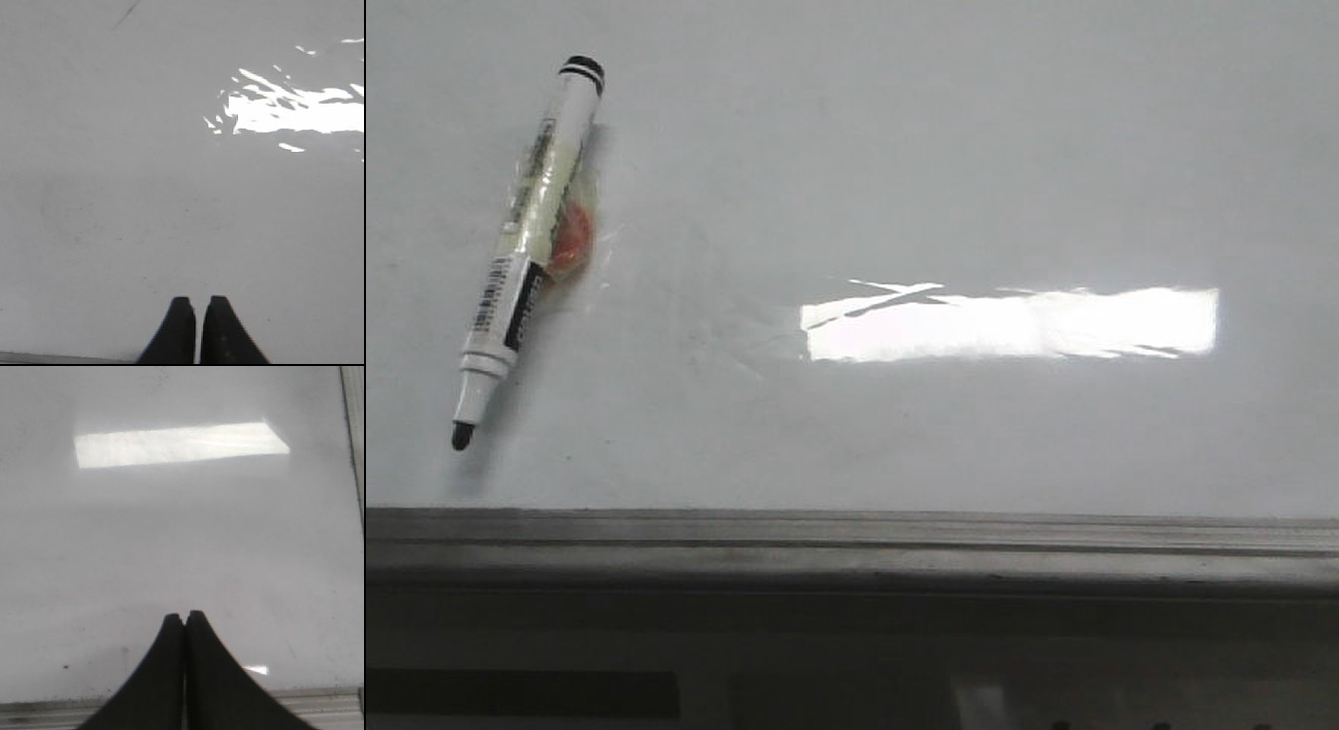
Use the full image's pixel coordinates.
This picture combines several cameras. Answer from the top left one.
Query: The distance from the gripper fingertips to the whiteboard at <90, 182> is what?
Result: 0.084 meters from the fingertips.
